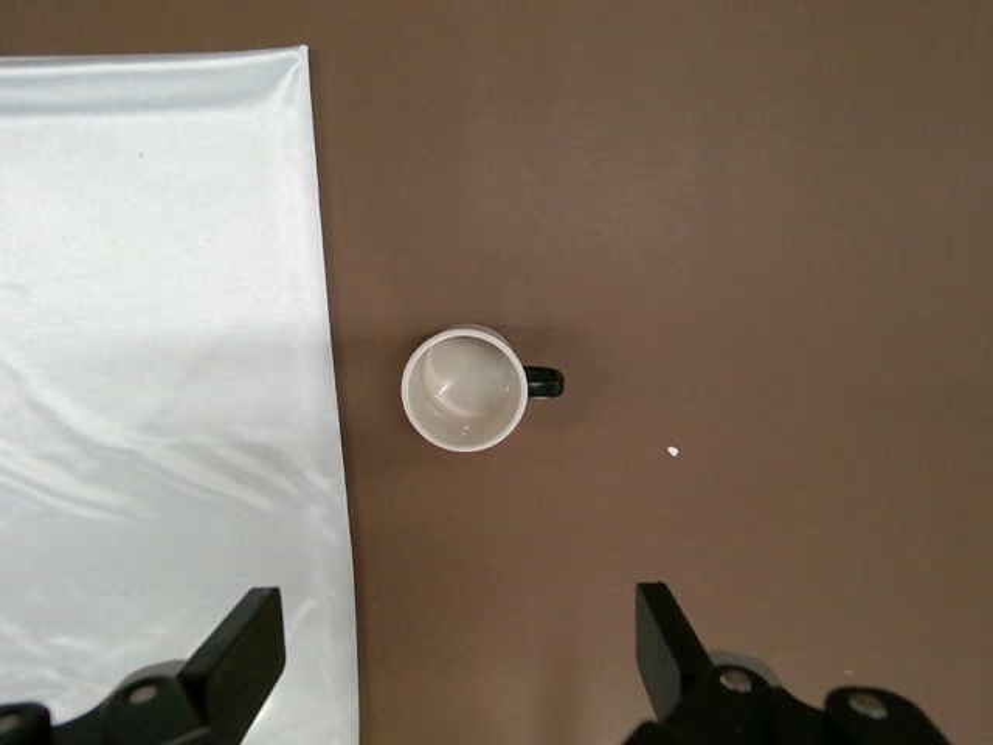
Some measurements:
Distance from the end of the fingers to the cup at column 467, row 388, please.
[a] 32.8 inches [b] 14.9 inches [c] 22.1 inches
b

